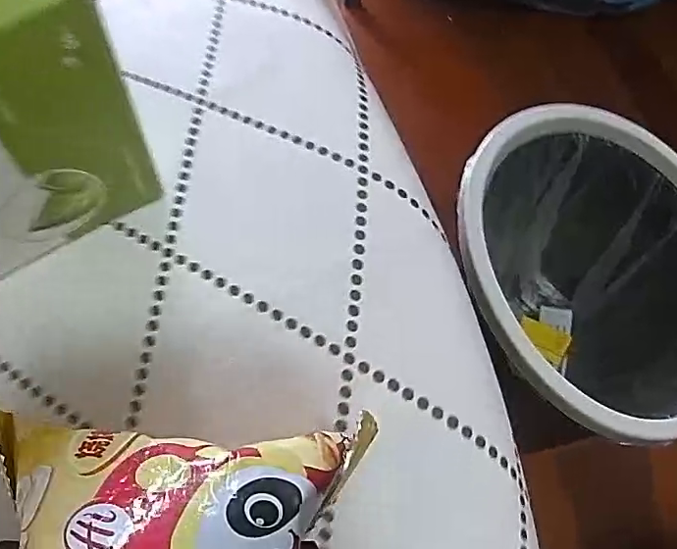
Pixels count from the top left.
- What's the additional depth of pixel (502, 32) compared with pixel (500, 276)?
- by 29.5 cm
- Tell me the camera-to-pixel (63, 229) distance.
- Looks like 16.8 cm.
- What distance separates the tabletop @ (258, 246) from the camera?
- 17.9 cm or so.
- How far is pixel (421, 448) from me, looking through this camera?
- 15.7 cm, roughly.
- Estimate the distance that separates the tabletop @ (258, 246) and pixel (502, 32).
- The distance is about 84.6 cm.
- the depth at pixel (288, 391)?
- Roughly 16.1 cm.
